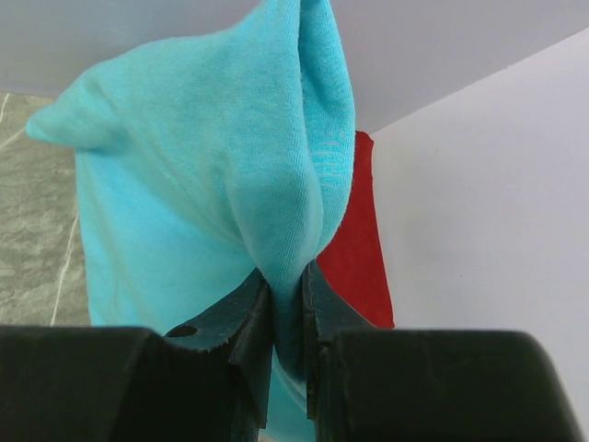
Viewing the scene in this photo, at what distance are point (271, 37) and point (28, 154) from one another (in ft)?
0.875

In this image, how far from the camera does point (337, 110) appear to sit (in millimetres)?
139

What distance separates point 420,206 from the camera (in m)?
0.483

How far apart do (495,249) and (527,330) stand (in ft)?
0.299

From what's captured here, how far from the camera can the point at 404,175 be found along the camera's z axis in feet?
1.637

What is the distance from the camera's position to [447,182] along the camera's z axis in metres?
0.449

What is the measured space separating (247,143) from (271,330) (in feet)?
0.223

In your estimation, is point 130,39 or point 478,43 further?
point 478,43

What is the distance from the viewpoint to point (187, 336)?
70mm

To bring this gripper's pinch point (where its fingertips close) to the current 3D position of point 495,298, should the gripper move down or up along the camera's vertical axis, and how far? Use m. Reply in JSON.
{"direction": "down", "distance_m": 0.073}

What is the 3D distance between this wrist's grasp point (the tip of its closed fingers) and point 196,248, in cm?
5.7

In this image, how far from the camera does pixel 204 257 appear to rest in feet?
0.586

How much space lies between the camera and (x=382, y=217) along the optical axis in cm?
53.4

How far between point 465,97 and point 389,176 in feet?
0.467

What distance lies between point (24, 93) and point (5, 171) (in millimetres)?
68

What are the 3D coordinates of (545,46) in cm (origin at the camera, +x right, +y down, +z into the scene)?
(23.9, -16.9, 35.1)

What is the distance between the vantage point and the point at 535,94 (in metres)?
0.366

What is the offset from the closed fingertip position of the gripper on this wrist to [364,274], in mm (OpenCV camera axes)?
(69, 38, 217)

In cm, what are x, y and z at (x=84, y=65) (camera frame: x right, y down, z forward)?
(-16.7, -11.7, 27.4)

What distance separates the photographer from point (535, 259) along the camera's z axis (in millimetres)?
376

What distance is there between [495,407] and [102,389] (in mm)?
33

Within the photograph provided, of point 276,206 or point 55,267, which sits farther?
point 55,267

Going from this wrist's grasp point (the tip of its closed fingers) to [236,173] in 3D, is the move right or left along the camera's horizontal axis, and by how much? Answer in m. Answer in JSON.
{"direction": "left", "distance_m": 0.019}

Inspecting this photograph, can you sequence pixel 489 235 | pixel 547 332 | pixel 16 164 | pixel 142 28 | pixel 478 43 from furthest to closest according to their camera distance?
pixel 489 235, pixel 547 332, pixel 478 43, pixel 16 164, pixel 142 28

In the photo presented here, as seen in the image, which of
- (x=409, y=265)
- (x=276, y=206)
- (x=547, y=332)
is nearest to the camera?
(x=276, y=206)

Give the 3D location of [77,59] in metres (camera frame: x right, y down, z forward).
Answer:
(-0.166, -0.119, 0.266)

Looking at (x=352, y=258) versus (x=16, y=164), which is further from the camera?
(x=352, y=258)
